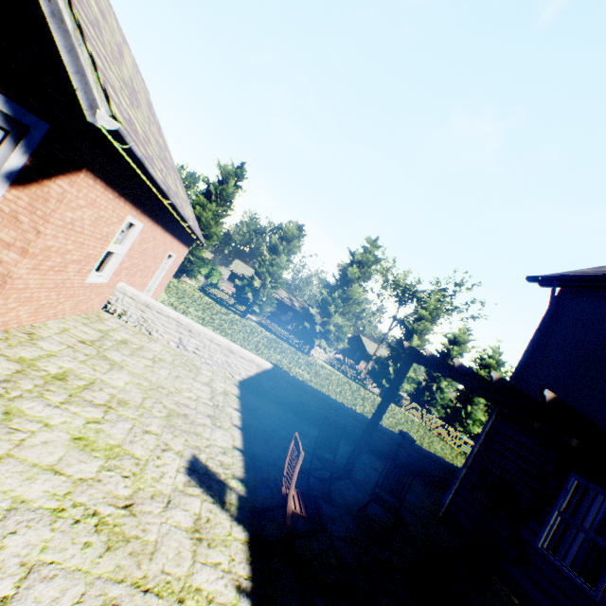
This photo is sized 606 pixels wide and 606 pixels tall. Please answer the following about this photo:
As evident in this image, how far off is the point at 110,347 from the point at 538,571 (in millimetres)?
9070

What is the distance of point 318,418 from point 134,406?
5970 mm

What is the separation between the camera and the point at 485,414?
35.8 m

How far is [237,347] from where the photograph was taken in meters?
8.62

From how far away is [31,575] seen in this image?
2.00m

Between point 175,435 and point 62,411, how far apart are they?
145 cm

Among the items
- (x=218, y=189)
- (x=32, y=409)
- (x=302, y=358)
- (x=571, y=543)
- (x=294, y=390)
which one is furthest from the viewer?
(x=218, y=189)

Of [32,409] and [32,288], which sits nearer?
[32,409]

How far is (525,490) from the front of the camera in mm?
6406

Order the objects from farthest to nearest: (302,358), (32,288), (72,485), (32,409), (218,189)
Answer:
(218,189)
(302,358)
(32,288)
(32,409)
(72,485)

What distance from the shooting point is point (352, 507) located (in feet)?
17.7

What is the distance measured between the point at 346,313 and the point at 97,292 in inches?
991

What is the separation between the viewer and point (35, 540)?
2.20 meters

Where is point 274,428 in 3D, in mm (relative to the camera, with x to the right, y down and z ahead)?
(-648, 2816, 6801)

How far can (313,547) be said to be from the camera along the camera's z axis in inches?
150

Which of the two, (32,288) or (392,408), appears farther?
(392,408)

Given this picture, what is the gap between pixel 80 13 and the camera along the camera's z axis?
145 inches

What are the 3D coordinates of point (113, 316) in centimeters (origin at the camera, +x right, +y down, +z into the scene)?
(-486, 35, 776)

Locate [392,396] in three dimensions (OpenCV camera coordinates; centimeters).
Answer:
(202, 210, 683)

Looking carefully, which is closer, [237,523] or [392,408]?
[237,523]

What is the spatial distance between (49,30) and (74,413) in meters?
4.85

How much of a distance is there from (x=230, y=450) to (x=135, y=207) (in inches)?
198

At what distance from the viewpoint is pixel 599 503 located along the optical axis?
5633mm
